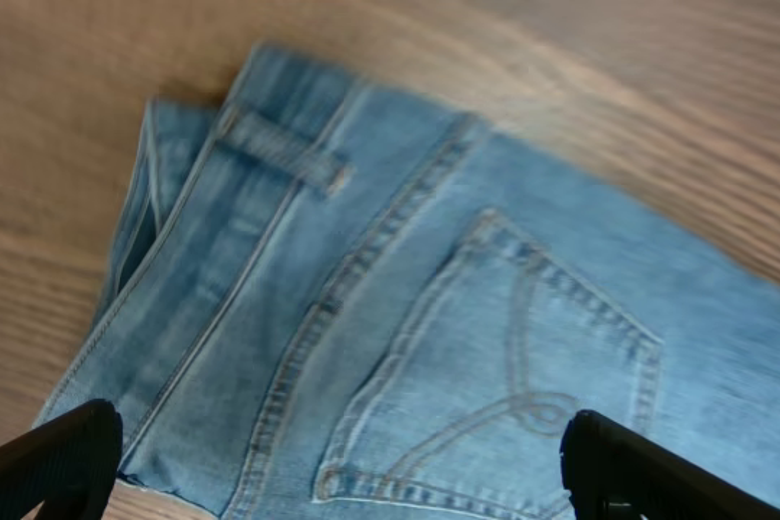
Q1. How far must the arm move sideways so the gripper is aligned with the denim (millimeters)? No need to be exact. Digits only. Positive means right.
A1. 21

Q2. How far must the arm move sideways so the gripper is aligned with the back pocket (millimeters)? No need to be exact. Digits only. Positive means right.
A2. 79

